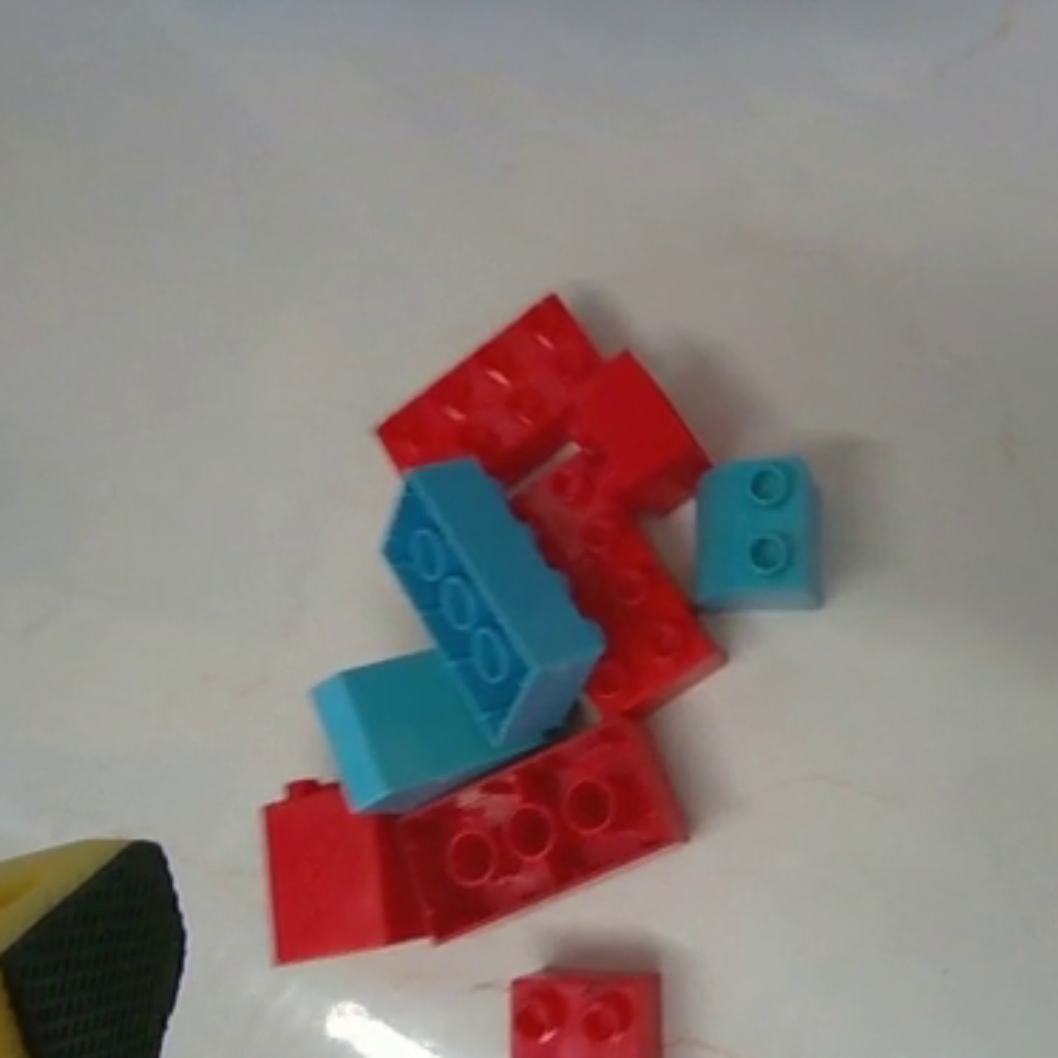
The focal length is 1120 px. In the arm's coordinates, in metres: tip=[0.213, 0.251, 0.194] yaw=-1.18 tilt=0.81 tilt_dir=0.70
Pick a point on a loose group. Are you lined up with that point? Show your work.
Loose group: pixel (526, 673)
Spot straight below the gripper: (855, 862)
Error right in the picture ≈ -0.069 m
Error up in the picture ≈ 0.042 m
Picture right, in the arm's axes = (cos(yaw), sin(yaw)) = (cos(-1.18), sin(-1.18)) = (0.381, -0.925)
Picture up, in the arm's axes = (-sin(yaw), cos(yaw)) = (0.925, 0.381)
Move = error right × picture right + error up × picture up = -0.069 × (0.381, -0.925) + 0.042 × (0.925, 0.381) = (0.013, 0.080) m
New position = tip + move = (0.213, 0.251) + (0.013, 0.080) = (0.226, 0.331) m
Distance to move = √(0.013² + 0.080²) = 0.081 m
Lined up (within 0.02 m)? 0.081 ≥ 0.02, so no
